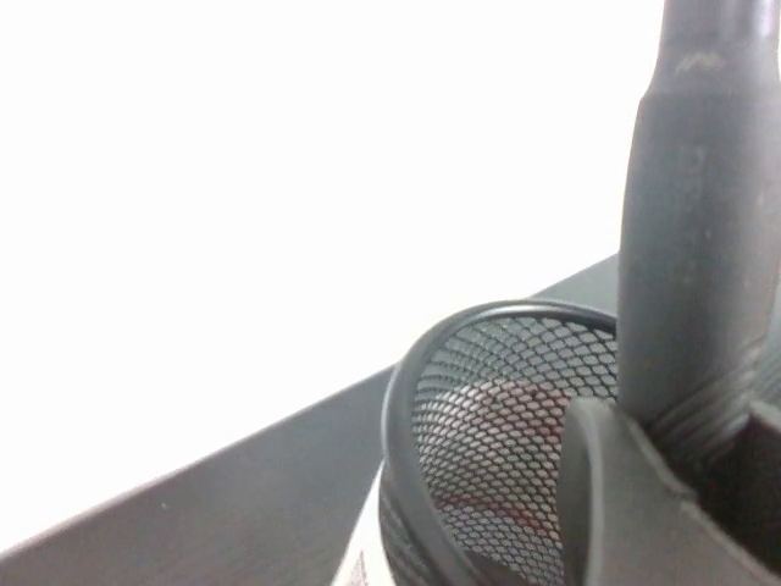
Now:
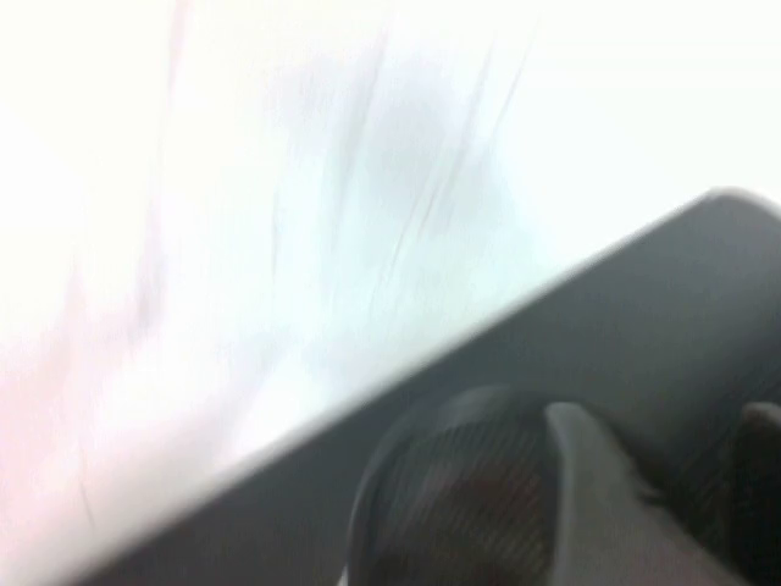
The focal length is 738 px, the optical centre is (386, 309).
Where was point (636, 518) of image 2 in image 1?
on the gripper
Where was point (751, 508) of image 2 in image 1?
on the gripper
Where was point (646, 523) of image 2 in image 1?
on the gripper
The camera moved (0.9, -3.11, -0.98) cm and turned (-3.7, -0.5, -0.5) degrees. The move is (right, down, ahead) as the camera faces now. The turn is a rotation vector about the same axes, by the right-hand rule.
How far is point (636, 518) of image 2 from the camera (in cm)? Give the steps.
In image 1: it moves with the camera, so can't triangulate
Depth ~ 7.6 cm
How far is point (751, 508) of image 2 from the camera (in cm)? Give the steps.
In image 1: it moves with the camera, so can't triangulate
Depth ~ 11.1 cm
